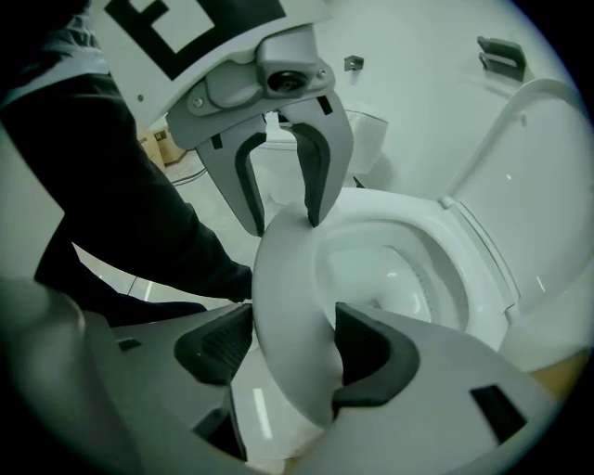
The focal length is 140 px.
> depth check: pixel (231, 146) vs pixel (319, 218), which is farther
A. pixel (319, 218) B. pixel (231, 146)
A.
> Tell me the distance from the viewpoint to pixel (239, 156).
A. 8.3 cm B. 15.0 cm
A.
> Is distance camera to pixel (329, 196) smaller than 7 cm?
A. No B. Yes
A.
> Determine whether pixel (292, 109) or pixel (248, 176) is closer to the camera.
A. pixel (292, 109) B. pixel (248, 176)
A.
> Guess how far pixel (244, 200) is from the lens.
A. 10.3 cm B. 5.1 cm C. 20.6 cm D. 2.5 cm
A.
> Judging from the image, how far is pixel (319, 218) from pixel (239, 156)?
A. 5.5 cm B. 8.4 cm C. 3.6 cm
B.
